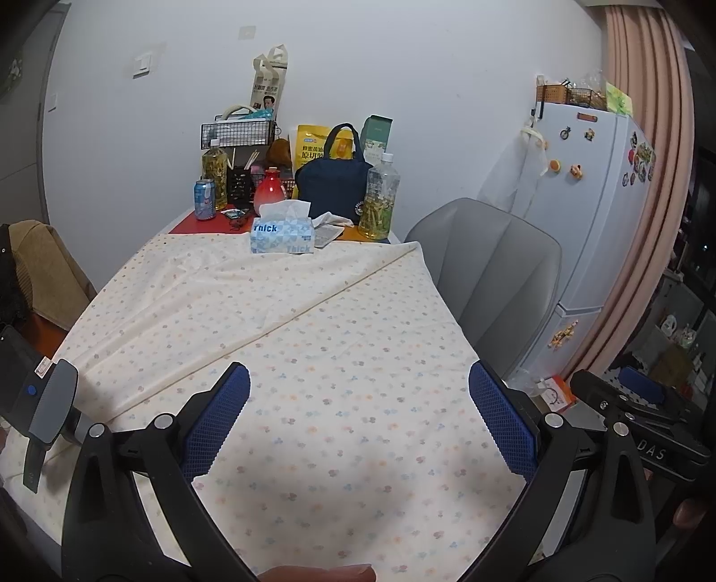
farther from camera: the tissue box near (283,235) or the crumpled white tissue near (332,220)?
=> It would be the crumpled white tissue.
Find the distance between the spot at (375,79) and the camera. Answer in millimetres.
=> Maybe 839 mm.
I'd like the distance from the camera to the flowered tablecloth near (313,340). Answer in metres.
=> It's 0.376 m away.
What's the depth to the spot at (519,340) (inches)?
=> I'd say 22.1 in.
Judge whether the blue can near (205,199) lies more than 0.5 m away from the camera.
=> yes
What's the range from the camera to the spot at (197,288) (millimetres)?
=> 403 mm, roughly.
